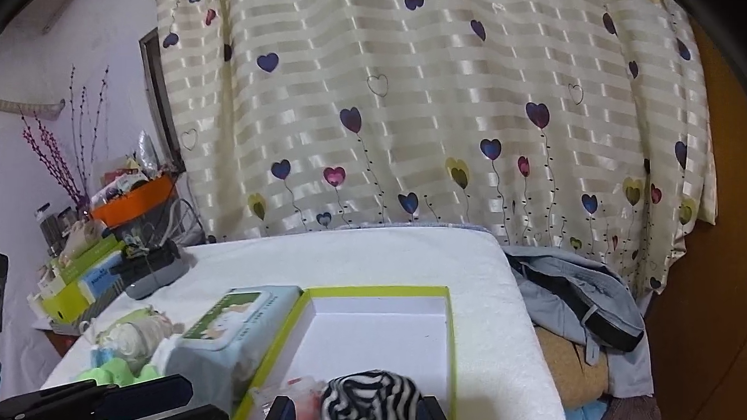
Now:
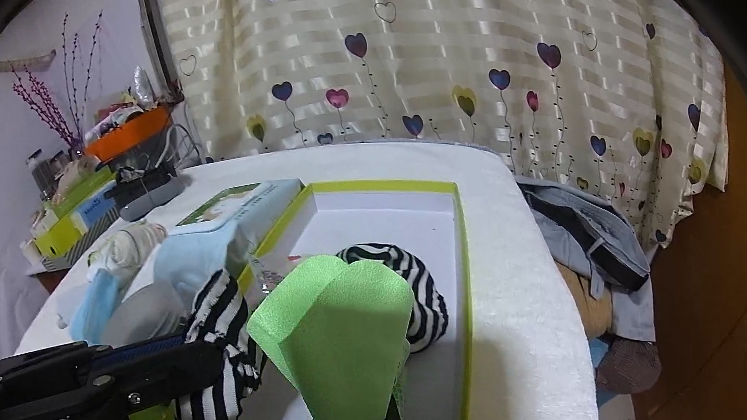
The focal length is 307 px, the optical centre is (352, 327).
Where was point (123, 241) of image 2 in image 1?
[131, 335]
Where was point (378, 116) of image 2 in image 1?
[374, 193]
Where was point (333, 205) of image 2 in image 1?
[331, 309]
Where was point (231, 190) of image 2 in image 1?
[234, 298]
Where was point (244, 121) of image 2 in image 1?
[245, 199]
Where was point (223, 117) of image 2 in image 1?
[225, 196]
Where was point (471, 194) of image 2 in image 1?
[463, 289]
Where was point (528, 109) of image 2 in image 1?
[520, 176]
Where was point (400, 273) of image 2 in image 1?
[392, 400]
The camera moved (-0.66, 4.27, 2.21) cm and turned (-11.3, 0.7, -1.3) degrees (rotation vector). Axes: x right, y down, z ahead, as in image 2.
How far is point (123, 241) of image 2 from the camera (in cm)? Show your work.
In image 1: (131, 335)
Lens distortion: too large to triangulate
Estimated depth ~ 26.0 cm
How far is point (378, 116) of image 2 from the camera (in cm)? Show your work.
In image 1: (374, 193)
Lens distortion: too large to triangulate
Estimated depth ~ 58.4 cm
